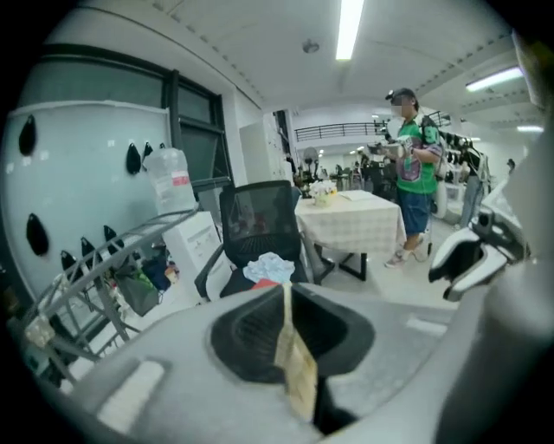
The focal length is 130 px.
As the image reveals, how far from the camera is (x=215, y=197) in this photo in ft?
6.72

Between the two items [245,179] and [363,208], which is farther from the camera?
[245,179]

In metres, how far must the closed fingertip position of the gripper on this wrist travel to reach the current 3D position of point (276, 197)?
0.70

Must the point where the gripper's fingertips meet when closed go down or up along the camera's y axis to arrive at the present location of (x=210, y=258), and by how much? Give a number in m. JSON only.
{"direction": "down", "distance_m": 0.166}

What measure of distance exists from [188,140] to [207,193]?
0.83 metres

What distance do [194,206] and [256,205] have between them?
484 mm

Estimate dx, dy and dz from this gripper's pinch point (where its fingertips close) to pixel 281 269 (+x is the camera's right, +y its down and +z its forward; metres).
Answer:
(-0.019, 0.243, 0.622)

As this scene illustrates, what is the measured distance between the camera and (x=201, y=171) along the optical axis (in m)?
1.59

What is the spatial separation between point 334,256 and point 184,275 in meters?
1.51

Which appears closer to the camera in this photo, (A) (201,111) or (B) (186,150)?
(B) (186,150)

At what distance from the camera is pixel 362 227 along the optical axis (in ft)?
2.44

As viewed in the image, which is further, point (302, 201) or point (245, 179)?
point (245, 179)

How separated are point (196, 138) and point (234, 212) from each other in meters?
1.46

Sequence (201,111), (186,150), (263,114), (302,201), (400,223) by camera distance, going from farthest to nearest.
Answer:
(263,114) > (201,111) > (186,150) > (302,201) > (400,223)

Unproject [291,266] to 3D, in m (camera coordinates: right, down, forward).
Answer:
(0.045, 0.289, 0.753)

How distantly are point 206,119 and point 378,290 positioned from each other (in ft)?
10.03

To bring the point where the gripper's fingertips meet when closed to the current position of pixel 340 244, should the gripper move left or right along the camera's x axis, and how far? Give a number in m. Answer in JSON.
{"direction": "right", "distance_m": 0.358}

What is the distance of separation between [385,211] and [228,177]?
202.7 centimetres

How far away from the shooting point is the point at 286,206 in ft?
2.53

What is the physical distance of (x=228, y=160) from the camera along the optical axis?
6.199ft

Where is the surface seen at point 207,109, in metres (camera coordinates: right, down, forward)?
(-1.217, -1.731, 1.549)

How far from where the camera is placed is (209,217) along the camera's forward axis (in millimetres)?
898

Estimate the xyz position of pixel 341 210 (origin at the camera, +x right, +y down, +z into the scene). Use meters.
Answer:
(0.354, -0.049, 0.765)

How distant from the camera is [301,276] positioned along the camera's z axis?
2.321 ft

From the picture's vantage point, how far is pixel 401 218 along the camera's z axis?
658 millimetres

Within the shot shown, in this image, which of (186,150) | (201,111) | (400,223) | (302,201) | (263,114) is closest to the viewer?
(400,223)

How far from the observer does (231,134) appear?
69.30 inches
